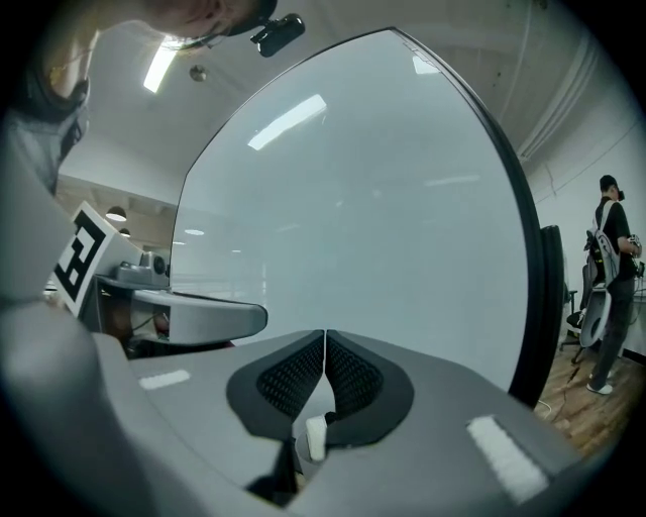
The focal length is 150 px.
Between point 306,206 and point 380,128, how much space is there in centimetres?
13.1

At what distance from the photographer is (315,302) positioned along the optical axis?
166mm

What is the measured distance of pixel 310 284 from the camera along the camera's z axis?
6.75 inches

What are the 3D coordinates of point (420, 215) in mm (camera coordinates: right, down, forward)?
(86, -36, 121)

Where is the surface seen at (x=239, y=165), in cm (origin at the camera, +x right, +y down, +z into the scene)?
(-19.3, -20.6, 29.1)

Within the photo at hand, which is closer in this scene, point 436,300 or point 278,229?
point 436,300

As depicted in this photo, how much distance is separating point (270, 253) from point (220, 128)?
0.687 metres

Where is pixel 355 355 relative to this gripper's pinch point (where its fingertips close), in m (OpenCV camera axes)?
(0.024, 0.001, -0.034)

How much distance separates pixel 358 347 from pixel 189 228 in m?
0.644

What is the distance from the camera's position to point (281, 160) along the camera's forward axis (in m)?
0.219

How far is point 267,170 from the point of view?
233mm

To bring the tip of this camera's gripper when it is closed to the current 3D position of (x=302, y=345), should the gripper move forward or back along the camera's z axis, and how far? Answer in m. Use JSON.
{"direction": "back", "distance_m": 0.024}

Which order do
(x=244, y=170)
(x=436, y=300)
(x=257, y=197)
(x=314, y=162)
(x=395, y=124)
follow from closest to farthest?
(x=436, y=300), (x=395, y=124), (x=314, y=162), (x=257, y=197), (x=244, y=170)

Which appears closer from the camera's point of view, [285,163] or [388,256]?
[388,256]

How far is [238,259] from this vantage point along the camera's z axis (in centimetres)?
24.7

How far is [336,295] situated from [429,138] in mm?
192

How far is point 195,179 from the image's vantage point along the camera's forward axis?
509mm

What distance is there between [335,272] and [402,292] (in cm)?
6.8

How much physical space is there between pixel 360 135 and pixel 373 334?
222 mm

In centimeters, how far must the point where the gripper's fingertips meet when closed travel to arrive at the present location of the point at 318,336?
1.1

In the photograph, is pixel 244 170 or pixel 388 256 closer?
pixel 388 256

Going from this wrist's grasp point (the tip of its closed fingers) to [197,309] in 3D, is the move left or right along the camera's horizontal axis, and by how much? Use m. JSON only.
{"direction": "left", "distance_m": 0.075}

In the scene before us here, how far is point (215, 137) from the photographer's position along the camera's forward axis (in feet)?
1.520

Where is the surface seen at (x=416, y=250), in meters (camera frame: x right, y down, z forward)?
(0.080, -0.004, 0.121)

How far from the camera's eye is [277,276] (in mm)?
197

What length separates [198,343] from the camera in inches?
2.85

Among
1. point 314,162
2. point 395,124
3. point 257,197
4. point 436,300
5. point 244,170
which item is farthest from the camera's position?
point 244,170
